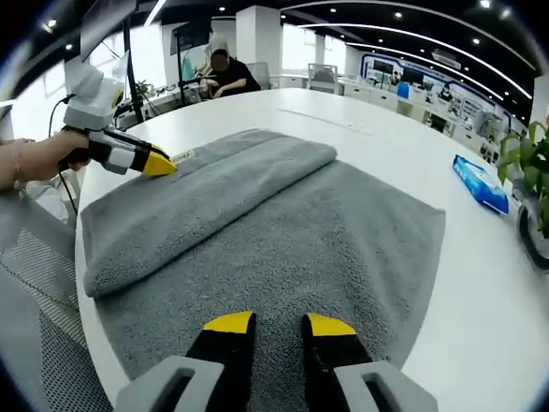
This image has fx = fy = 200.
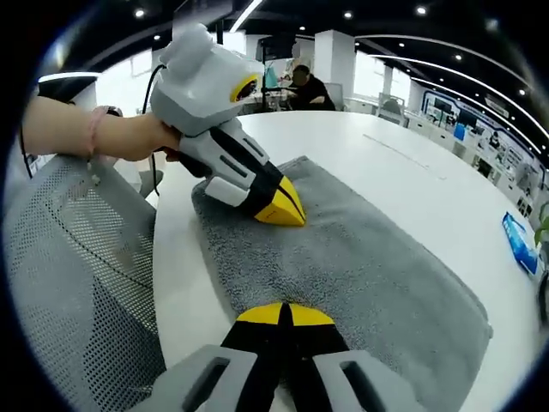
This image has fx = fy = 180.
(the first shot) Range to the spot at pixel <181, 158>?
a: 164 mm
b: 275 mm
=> b
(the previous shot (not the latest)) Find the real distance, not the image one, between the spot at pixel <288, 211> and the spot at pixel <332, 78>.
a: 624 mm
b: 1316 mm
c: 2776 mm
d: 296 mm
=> c
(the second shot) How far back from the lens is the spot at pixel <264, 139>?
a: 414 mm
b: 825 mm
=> a
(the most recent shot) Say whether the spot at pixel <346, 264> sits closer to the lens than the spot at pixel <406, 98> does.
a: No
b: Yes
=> b
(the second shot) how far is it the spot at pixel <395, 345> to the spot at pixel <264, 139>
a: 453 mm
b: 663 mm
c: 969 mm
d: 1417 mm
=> a
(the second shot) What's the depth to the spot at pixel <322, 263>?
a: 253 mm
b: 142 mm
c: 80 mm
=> b
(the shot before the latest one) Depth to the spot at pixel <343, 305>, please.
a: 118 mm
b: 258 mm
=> a
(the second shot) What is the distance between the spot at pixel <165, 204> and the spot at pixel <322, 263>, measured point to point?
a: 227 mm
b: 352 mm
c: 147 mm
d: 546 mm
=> a
